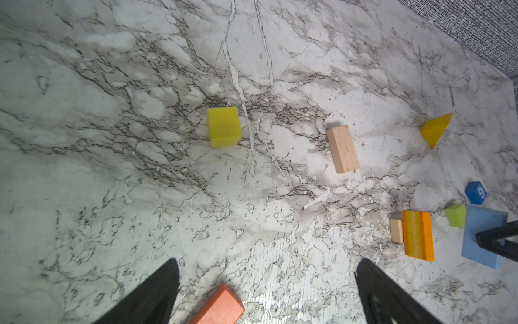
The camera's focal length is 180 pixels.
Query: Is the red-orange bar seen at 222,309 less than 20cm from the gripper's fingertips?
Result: yes
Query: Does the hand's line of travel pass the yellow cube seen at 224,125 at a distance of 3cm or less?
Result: no
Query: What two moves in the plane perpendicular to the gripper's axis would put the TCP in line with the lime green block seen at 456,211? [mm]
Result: right: 327mm and down: 114mm
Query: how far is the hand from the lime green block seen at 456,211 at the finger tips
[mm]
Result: about 389mm
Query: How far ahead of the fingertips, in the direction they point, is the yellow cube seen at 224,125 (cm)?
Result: about 11.4cm
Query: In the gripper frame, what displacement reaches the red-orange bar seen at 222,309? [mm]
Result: left: 40mm, down: 98mm and forward: 33mm
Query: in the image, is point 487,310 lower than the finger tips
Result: yes
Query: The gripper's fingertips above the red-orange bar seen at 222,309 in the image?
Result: yes
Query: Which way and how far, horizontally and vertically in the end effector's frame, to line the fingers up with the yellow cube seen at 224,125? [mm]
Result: left: 39mm and up: 42mm
